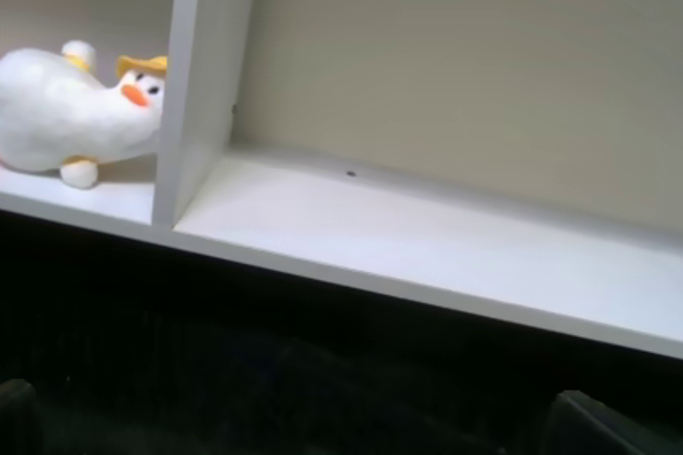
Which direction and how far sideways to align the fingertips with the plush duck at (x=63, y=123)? Roughly 14.4 cm to the left.
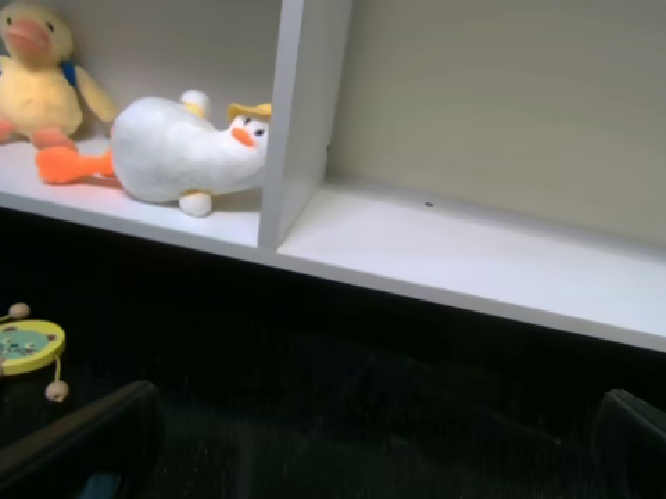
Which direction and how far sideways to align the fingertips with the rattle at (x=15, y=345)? Roughly 23.2 cm to the left.
